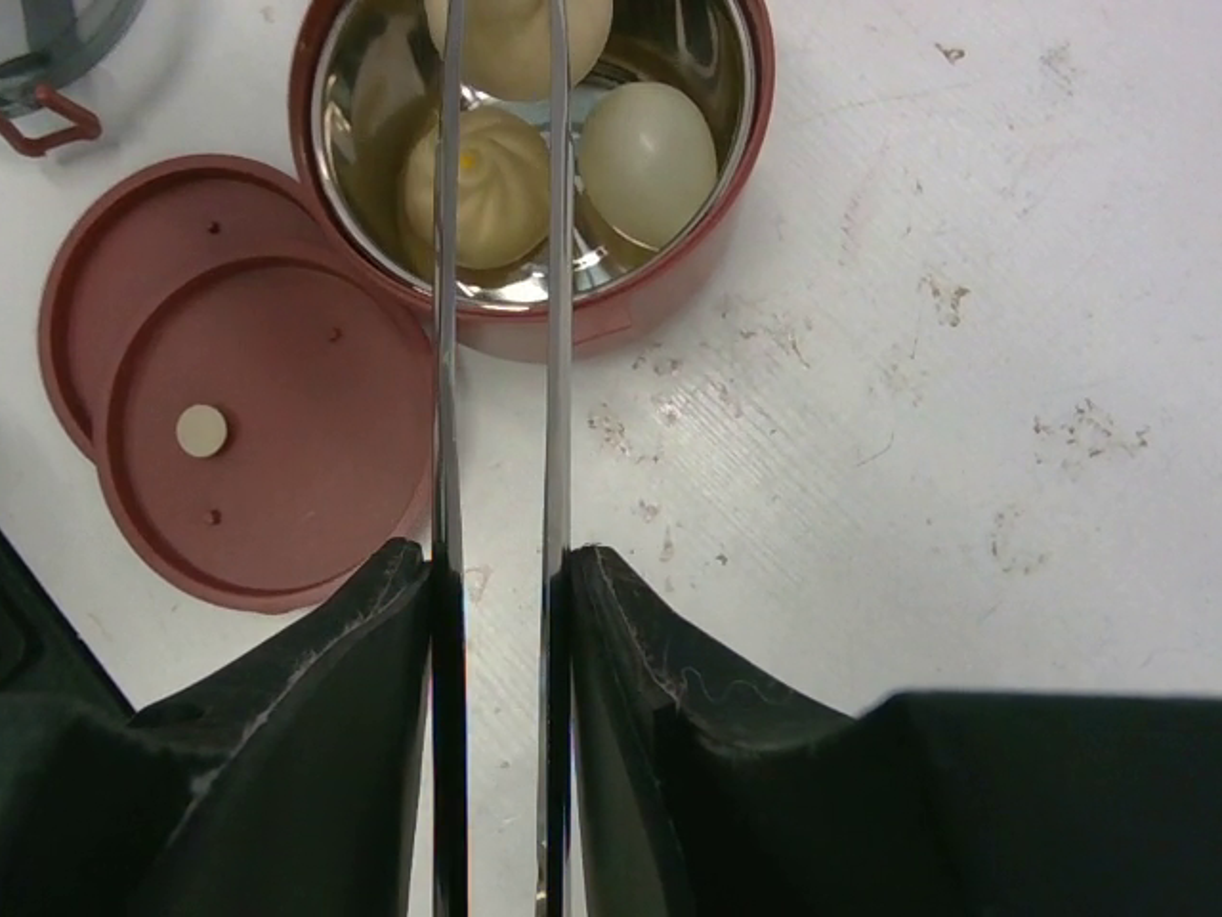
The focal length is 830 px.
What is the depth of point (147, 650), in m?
0.349
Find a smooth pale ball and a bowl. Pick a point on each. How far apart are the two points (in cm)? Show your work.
Smooth pale ball: at (648, 153), depth ≈ 28.1 cm
Bowl: at (692, 46), depth ≈ 27.1 cm
Gap in the image plane ≈ 3.5 cm
Depth gap = 28.1 - 27.1 = 1.0 cm
Distance = sqrt(gap in the image plane^2 + depth gap^2) = sqrt(3.5^2 + 1.0^2) = 3.6 cm
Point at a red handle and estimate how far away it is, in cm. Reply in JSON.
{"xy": [79, 128], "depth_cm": 35.8}
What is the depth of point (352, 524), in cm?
32.6
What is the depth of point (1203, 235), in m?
0.294
